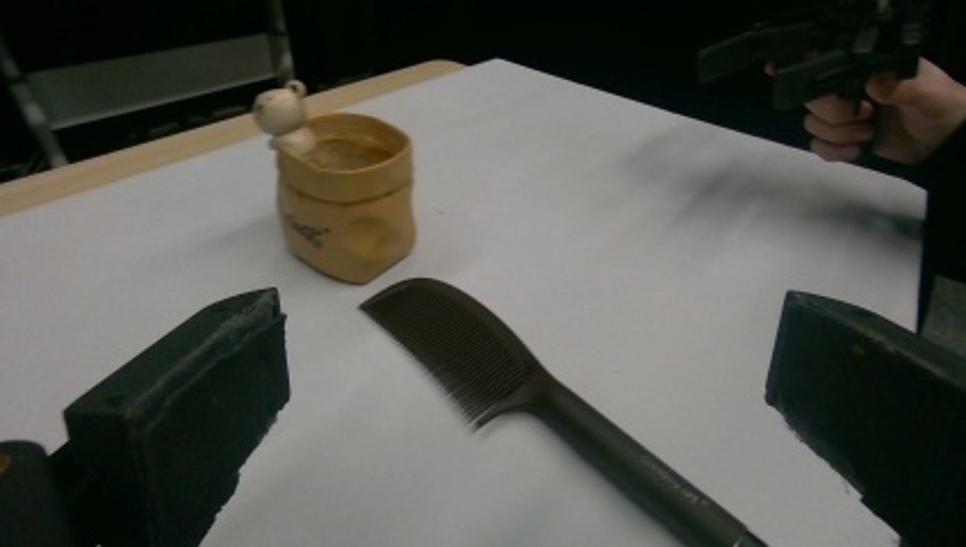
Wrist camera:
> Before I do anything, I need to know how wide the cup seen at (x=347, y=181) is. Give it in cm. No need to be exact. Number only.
8
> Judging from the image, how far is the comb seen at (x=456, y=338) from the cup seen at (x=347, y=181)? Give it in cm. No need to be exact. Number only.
10
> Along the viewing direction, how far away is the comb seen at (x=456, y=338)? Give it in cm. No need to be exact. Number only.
26
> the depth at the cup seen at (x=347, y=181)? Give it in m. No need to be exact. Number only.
0.25
